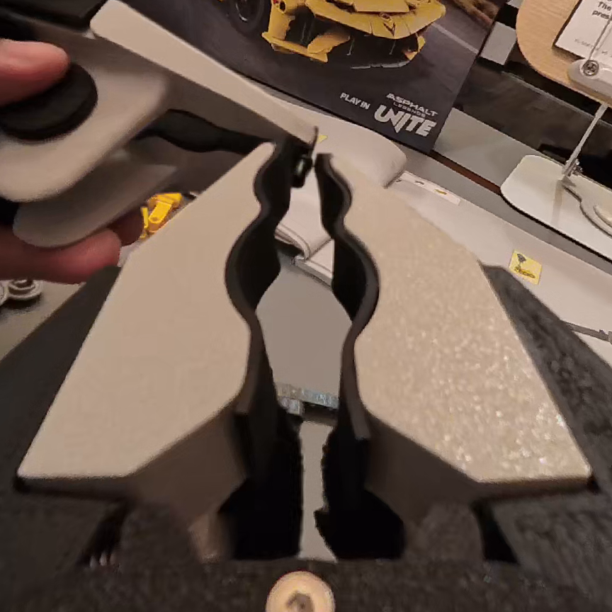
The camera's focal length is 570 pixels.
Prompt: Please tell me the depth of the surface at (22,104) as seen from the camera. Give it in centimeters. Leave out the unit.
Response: 13.5

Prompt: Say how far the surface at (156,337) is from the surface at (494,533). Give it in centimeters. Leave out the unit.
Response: 5.0

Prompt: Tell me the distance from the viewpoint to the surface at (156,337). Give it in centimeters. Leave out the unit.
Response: 8.4

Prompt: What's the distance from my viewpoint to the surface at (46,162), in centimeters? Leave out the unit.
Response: 13.3

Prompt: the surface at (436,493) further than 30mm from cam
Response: yes

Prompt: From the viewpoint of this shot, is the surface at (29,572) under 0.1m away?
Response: yes

